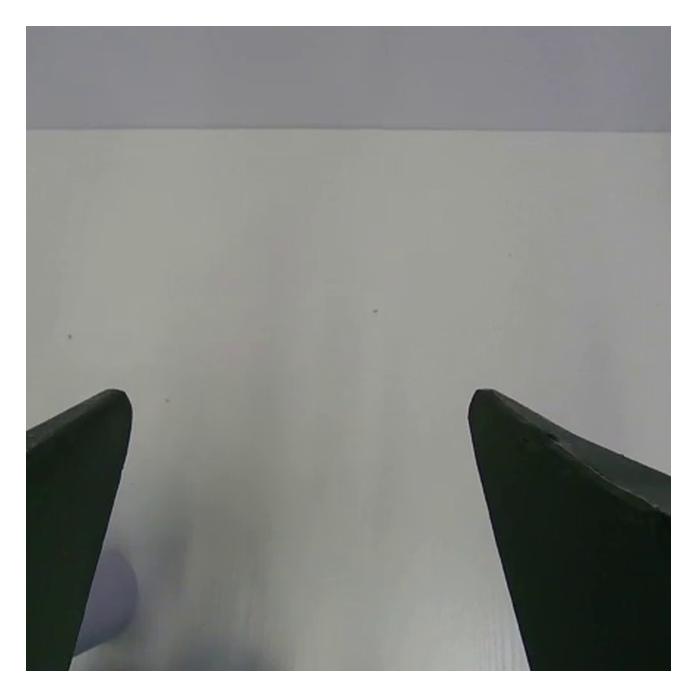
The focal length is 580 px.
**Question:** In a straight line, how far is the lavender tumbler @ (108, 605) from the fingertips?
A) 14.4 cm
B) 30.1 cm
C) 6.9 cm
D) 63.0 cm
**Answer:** B)

